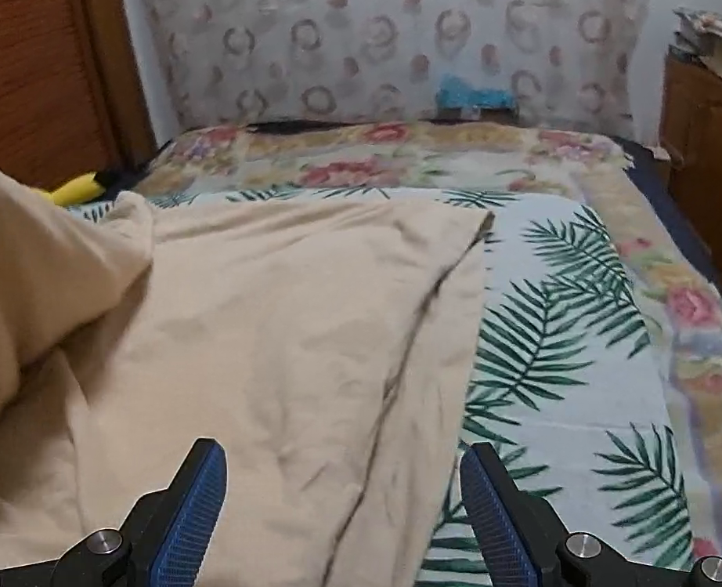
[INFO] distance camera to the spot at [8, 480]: 19 cm.
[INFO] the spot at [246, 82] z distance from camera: 210 cm.
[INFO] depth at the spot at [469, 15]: 178 cm.
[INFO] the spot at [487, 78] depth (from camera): 191 cm.
